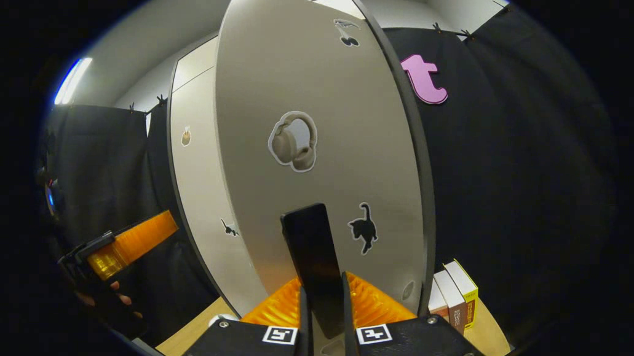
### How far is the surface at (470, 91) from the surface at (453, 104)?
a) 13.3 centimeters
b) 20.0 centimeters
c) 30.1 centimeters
a

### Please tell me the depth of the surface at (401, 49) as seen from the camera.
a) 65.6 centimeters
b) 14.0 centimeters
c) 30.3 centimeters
a

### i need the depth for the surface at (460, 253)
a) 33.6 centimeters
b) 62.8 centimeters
b

